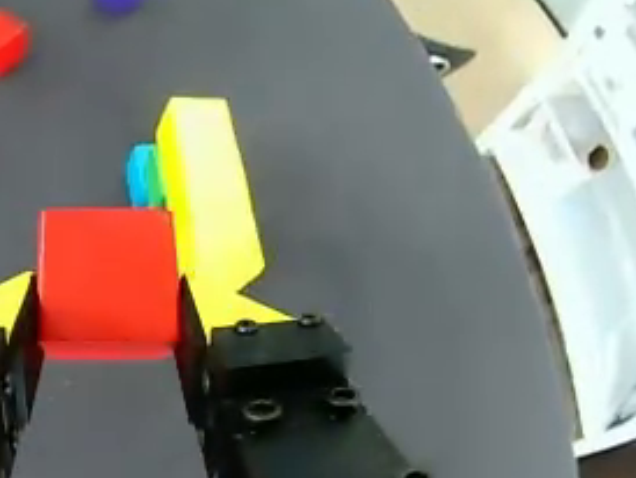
Prompt: Along the viewing direction, how far away is the spot at pixel x=235, y=68 (m)? Leave out the unit.
Response: 0.366

Prompt: Checking: how far is the spot at pixel x=61, y=465 from my camera right now (m)? Leave out the unit.
Response: 0.210

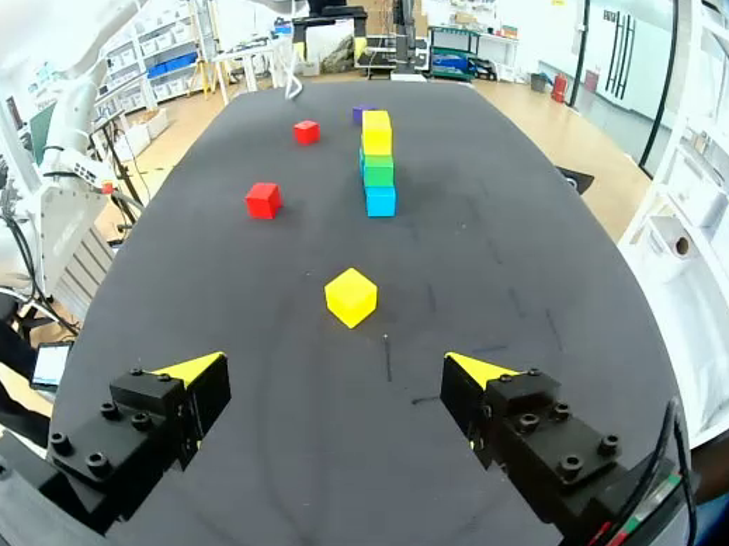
Prompt: Along the viewing direction, how far away is the spot at pixel x=524, y=270 (m)? Leave out the unit.
Response: 0.275

Prompt: Checking: how far is the spot at pixel x=346, y=69 from my camera right now (m)? Leave out the unit.
Response: 3.365

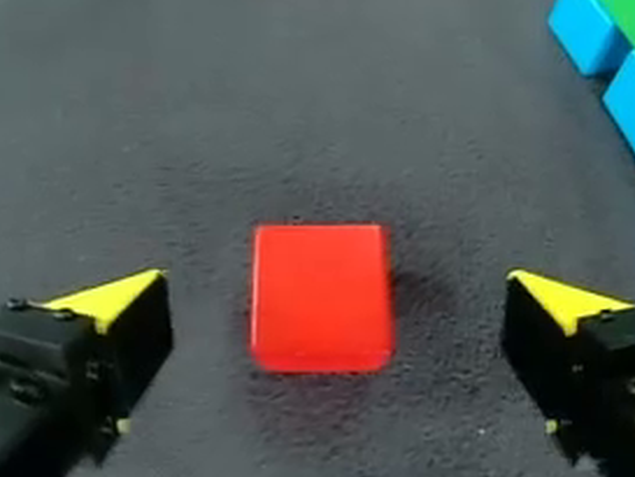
Prompt: Along the viewing direction, how far away is the spot at pixel x=473, y=280 (m)? Leave out the unit.
Response: 0.133

Prompt: Checking: how far is the spot at pixel x=257, y=29 from my camera right now (m)? Leave out the unit.
Response: 0.174

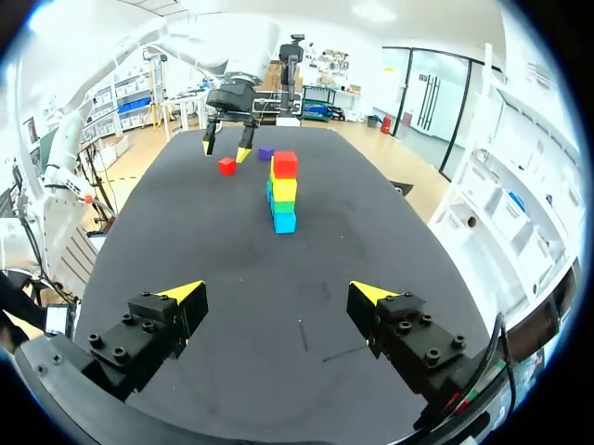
Prompt: Along the viewing direction, how far away is the spot at pixel x=260, y=81 (m)? Leave out the unit.
Response: 0.368

Prompt: Checking: how far is the spot at pixel x=381, y=96 from my camera right now (m)? Leave out the unit.
Response: 3.728

